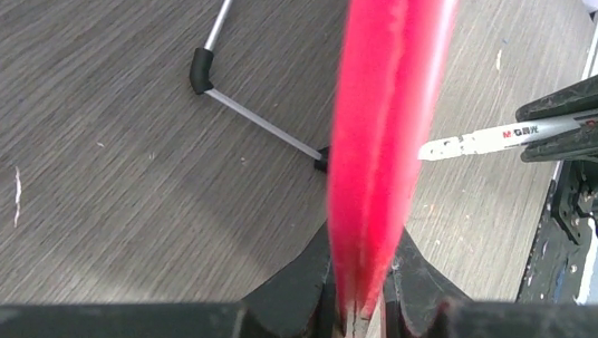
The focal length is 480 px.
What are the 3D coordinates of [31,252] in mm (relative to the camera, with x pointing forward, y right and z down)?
(230, -116, 37)

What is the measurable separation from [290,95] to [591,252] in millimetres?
466

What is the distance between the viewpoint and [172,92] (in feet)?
0.913

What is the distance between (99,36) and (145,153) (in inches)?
2.48

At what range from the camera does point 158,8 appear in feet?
0.919

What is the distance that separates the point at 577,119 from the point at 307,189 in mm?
178

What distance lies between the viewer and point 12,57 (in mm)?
237

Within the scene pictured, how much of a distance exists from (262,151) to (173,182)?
0.060m

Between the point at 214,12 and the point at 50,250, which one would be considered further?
the point at 214,12

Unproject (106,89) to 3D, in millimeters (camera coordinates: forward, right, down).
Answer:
(258, -95, -40)

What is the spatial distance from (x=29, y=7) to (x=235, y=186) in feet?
0.435

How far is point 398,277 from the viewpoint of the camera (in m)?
0.092

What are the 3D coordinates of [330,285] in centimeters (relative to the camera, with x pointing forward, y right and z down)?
(9.4, 0.6, 2.3)

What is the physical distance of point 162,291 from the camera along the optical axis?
0.260 m

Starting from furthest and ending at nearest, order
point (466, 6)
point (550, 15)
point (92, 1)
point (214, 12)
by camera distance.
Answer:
point (550, 15), point (466, 6), point (214, 12), point (92, 1)

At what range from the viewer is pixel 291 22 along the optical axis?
333mm

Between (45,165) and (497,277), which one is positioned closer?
(45,165)

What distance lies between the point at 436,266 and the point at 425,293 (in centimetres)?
32.4

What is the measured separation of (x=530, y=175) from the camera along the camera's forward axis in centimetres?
50.1

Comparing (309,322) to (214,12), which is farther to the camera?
(214,12)

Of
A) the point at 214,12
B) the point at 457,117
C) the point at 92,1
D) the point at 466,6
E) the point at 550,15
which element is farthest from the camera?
the point at 550,15

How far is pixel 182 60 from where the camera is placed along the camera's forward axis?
11.17 inches

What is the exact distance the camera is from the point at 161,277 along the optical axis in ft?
0.853
